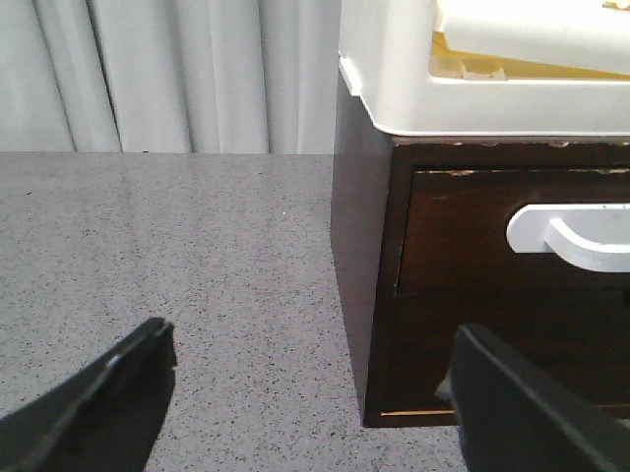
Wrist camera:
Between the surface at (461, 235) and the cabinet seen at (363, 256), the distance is 3.0 inches.
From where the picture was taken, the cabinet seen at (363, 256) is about 12.7 inches away.
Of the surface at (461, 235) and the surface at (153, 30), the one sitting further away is the surface at (153, 30).
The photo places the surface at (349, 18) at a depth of 14.4 inches.
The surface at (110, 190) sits 25.5 inches from the camera.
